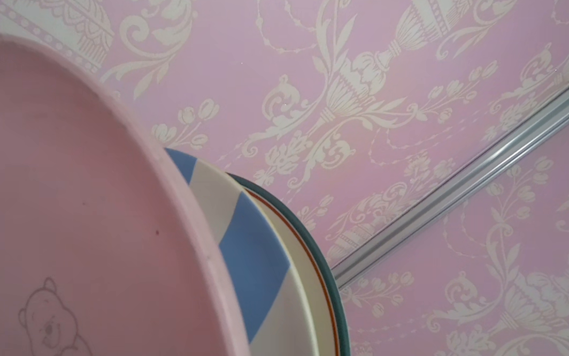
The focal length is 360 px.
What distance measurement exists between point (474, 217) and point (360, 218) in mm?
193

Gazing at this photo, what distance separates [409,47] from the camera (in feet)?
1.47

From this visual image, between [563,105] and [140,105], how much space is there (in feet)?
2.12

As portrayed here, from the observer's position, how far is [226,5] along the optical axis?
327 mm

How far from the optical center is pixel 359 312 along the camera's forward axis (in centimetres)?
70.6

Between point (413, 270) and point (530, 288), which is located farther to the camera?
point (413, 270)

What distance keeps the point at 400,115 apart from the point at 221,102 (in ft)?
0.85

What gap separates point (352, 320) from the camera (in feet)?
2.32

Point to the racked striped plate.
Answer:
(253, 262)

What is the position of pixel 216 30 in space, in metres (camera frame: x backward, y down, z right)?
(-0.337, -0.129, -0.066)

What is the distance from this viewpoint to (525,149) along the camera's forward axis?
64.3 cm

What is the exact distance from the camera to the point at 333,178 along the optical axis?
54.9cm

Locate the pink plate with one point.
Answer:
(20,289)

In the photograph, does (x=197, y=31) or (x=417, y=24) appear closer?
(x=197, y=31)

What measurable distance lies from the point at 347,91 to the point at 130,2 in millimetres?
261

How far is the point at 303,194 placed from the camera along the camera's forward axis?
544 mm

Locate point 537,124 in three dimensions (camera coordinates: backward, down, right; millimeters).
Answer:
(-637, -80, 403)

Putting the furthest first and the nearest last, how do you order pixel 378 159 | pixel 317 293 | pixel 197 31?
pixel 378 159
pixel 197 31
pixel 317 293

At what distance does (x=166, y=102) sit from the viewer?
1.179 feet
